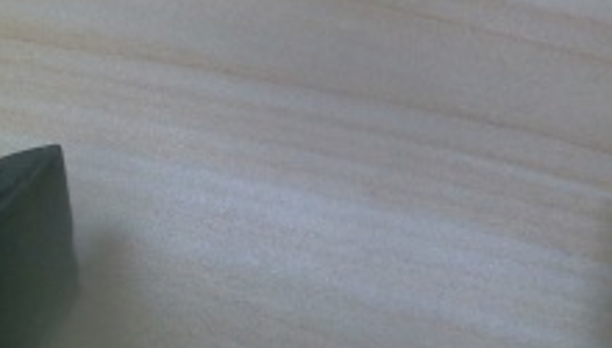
straight-line distance the spot at pixel [9, 57] to the spot at pixel [324, 65] (centimetres): 6.0
the spot at pixel [324, 65] depth estimate (centimetres): 11.0
nearer item, the spot at pixel [123, 165] vs the spot at pixel [34, 304]: spot at pixel [34, 304]
3D dist the spot at pixel [101, 321] to the spot at pixel [34, 304] (centimetres): 2.5
the spot at pixel [9, 57] depth (from camera) (centimetres): 11.4
the spot at pixel [399, 76] depth estimate (centimetres): 10.9
